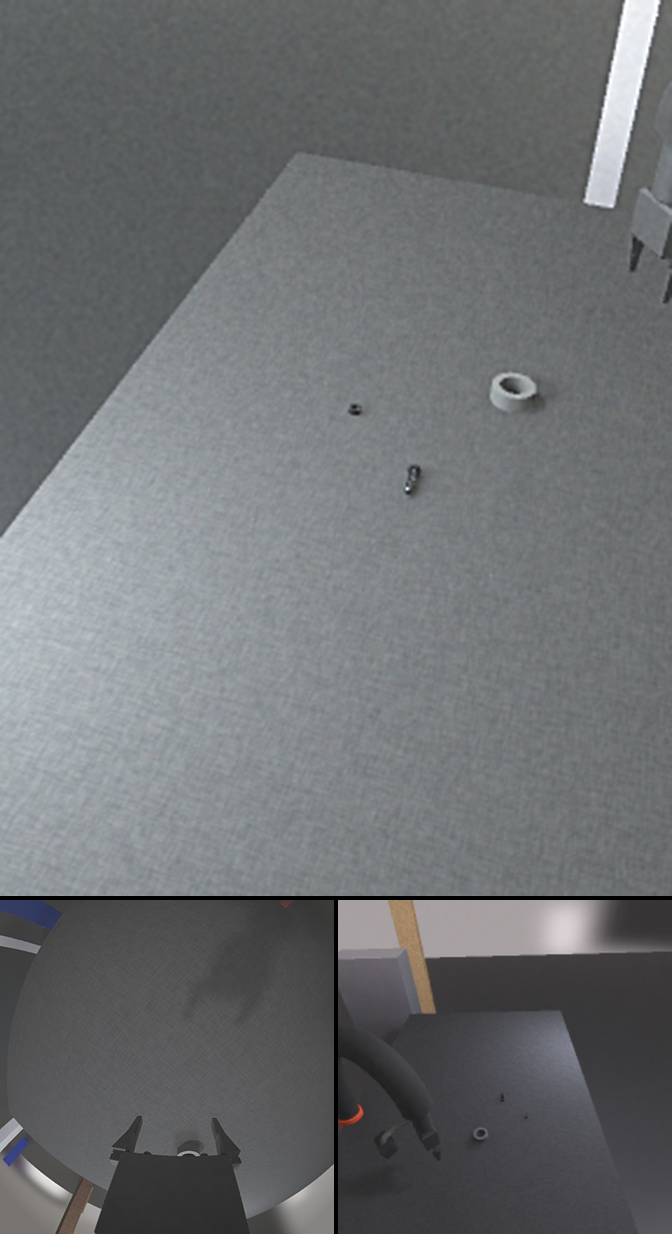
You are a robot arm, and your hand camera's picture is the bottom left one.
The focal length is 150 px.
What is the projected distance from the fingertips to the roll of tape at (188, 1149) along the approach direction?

8.9 centimetres

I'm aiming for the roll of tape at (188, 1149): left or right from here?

right

